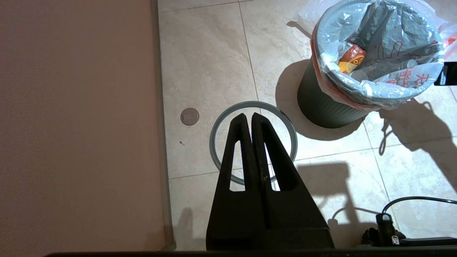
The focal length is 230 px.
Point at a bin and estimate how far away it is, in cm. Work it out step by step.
Pixel: (316, 103)
Endpoints: (300, 82), (348, 124)
Apparent size = sqrt((348 - 300)**2 + (124 - 82)**2) = 64 px
Physical size ~ 17.8 cm
Depth = focal length * physical size / apparent size = 230 * 17.8 / 64 = 64.0 cm
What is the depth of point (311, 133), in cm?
69.4
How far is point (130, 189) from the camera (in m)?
0.441
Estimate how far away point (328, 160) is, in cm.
67.0
